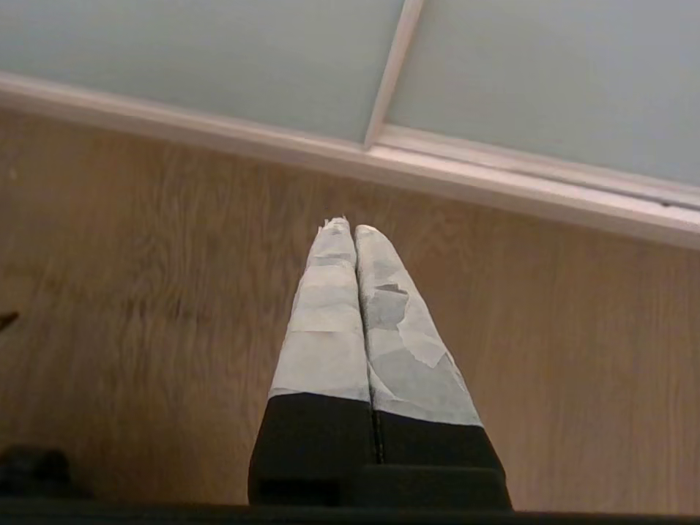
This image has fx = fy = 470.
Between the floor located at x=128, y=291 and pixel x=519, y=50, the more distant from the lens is the floor located at x=128, y=291.
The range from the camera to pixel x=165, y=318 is 0.68 m.
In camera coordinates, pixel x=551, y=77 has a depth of 0.55 m.
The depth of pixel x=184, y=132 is 0.72 m.
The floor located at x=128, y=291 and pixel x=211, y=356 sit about 0.16 m from each other.
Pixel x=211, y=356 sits 0.68 m from the camera.
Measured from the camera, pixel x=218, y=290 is 0.70 m away.
